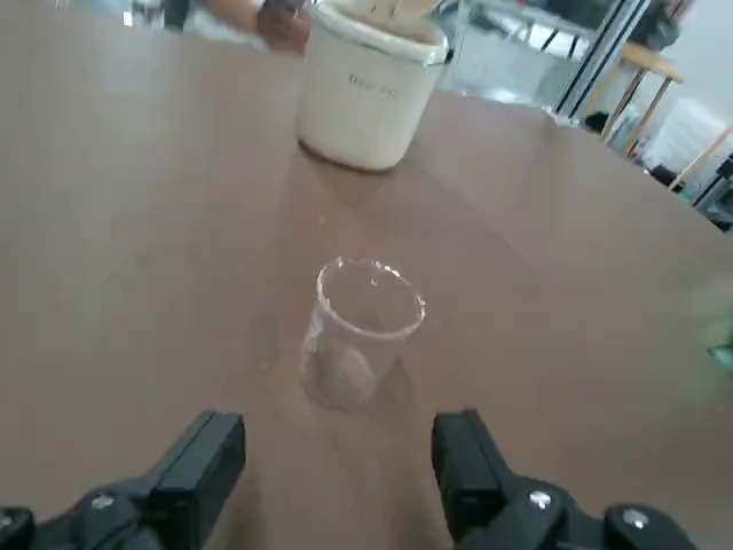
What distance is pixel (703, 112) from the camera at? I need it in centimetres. 297.0 centimetres
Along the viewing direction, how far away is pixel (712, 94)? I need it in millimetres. 3002 millimetres
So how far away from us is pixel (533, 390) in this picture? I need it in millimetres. 316 millimetres
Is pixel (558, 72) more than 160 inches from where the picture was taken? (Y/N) N
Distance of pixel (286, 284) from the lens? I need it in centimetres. 32.0 centimetres
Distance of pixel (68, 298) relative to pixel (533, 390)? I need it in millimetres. 307 millimetres
